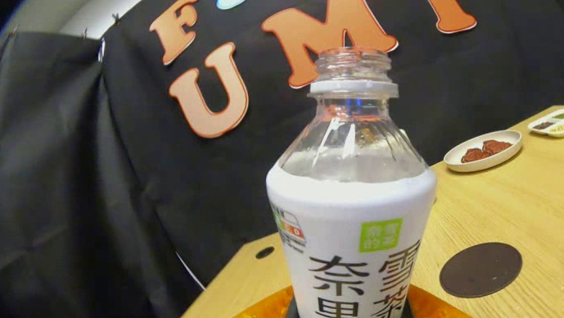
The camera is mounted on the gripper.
**Locate the uncapped plastic bottle with one point.**
(350, 238)

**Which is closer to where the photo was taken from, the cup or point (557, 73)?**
I can't see the cup here.

